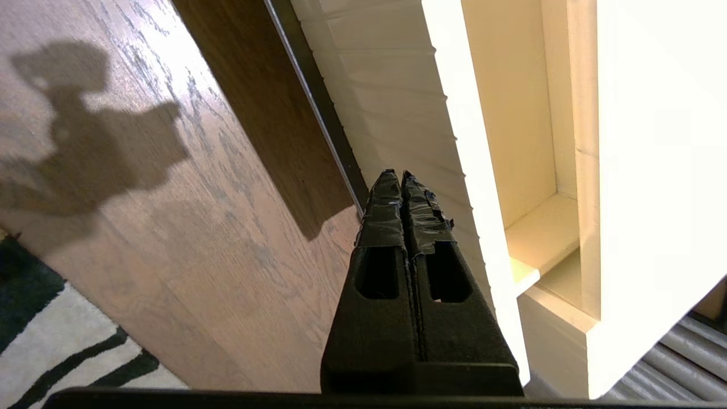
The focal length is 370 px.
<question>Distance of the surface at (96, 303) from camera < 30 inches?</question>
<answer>yes</answer>
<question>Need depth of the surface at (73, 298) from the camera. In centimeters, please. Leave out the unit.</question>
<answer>47.5</answer>
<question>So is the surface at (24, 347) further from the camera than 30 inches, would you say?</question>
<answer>no</answer>
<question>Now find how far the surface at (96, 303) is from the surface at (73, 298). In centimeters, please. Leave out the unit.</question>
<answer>2.7</answer>
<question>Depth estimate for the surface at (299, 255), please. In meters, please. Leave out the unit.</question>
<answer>0.645</answer>
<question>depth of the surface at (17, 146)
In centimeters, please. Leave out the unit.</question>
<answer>41.1</answer>
